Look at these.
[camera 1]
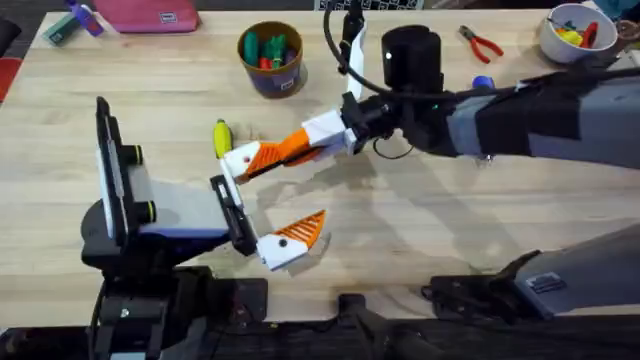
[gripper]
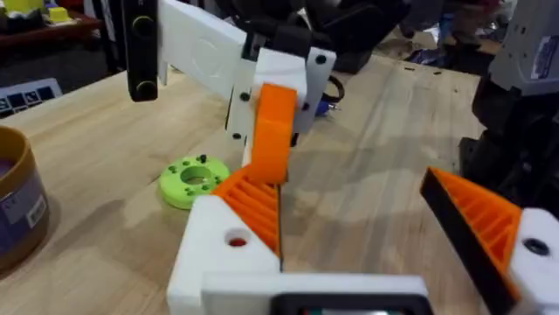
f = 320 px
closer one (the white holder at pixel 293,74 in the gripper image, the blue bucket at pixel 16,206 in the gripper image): The white holder.
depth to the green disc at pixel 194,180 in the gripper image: 42.4 cm.
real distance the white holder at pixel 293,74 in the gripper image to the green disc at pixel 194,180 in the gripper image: 27.1 cm.
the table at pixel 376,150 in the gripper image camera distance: 52.1 cm.
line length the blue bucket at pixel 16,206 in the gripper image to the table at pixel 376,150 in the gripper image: 46.4 cm.
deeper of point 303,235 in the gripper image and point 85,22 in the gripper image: Point 85,22 in the gripper image.
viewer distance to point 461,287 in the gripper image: 32.7 cm.
